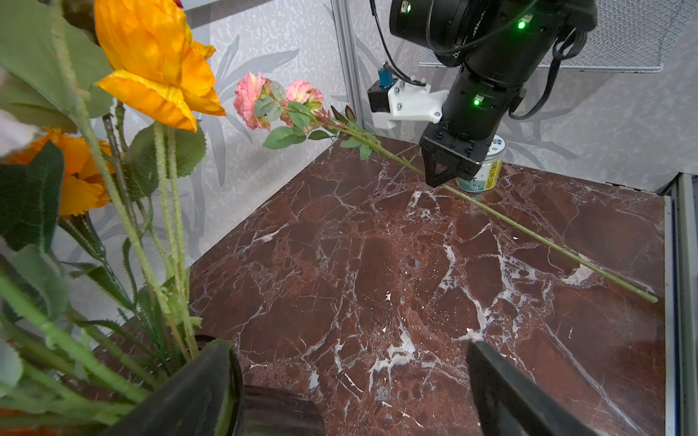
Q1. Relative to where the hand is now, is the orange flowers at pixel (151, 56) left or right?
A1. left

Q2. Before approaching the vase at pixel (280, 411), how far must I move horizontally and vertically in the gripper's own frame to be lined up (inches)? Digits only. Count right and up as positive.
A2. [-2.5, -6.5]

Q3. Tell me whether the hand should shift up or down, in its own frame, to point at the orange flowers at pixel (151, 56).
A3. up

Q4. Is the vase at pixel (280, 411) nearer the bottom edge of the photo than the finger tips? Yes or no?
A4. Yes.

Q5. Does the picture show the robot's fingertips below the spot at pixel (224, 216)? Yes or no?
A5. Yes.

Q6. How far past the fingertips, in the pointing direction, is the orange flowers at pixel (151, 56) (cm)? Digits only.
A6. 7.3

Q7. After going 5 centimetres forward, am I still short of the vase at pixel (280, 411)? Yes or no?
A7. Yes.

